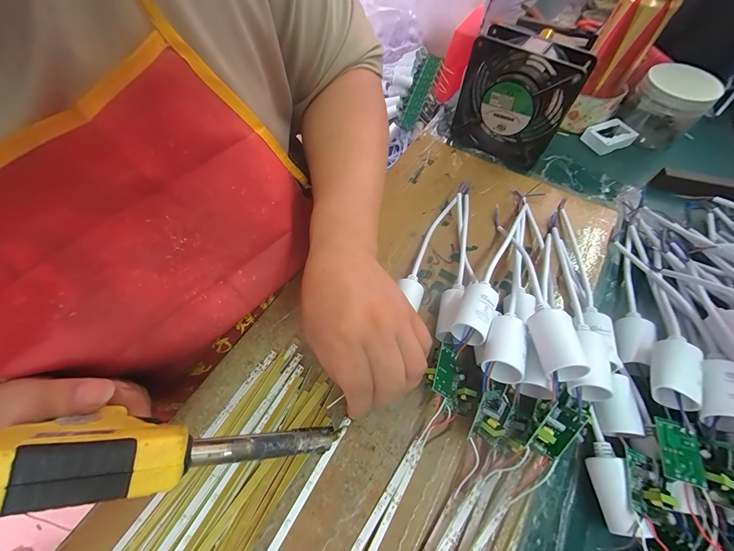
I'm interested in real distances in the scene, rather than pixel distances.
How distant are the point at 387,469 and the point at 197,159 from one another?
25.7 centimetres

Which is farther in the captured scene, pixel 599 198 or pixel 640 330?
pixel 599 198

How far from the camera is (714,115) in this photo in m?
0.445

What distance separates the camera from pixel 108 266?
20.8 cm

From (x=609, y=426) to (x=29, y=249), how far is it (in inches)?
15.43

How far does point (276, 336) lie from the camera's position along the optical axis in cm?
28.4

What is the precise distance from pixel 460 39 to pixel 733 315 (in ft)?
4.325

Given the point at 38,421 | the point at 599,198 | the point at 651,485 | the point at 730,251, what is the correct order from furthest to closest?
the point at 599,198 → the point at 730,251 → the point at 651,485 → the point at 38,421

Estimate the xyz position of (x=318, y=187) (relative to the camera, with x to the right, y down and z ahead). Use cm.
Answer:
(-4.5, -8.2, 28.8)

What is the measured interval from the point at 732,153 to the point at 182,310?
0.673 metres

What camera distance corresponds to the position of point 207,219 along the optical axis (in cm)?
22.9

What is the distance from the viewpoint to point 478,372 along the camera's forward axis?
0.268m

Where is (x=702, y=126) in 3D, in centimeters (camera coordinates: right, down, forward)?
(46.6, -20.7, 42.9)

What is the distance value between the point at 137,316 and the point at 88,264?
0.046 meters

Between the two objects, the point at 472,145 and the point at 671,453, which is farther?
the point at 472,145

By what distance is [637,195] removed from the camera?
0.371 m

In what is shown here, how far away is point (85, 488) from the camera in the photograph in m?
0.140

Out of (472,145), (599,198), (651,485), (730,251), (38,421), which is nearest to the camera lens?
(38,421)

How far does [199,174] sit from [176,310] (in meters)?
0.104

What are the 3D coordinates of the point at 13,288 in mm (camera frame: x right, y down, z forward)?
(-198, 8, 172)

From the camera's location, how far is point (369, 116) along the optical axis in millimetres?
302

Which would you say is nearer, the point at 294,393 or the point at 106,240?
the point at 106,240

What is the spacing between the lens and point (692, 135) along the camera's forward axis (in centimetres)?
42.3
